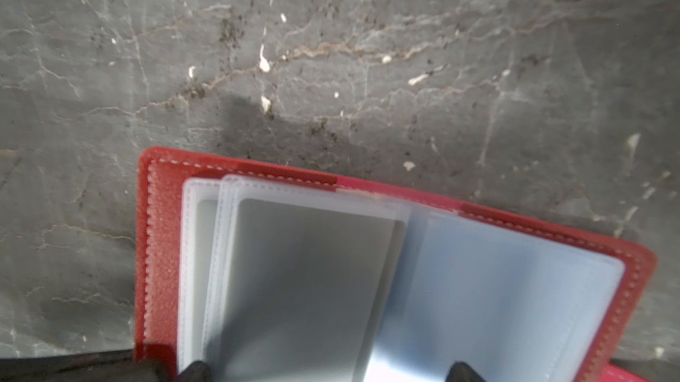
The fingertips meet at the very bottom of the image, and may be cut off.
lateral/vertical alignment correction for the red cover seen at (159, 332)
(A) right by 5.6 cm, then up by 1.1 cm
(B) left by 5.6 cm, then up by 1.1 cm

(B) left by 5.6 cm, then up by 1.1 cm

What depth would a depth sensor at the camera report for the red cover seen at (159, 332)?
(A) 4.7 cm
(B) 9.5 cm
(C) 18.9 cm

(B) 9.5 cm

